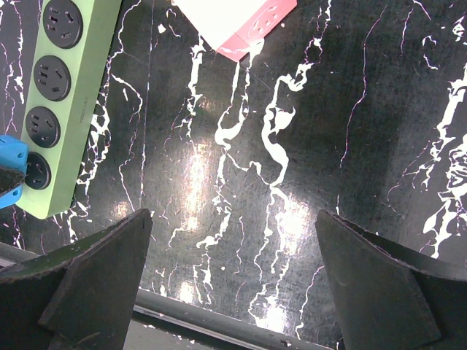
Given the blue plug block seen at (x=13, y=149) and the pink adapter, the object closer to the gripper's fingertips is the pink adapter.
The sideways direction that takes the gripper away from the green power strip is right.
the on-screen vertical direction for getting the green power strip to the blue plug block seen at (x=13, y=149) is down
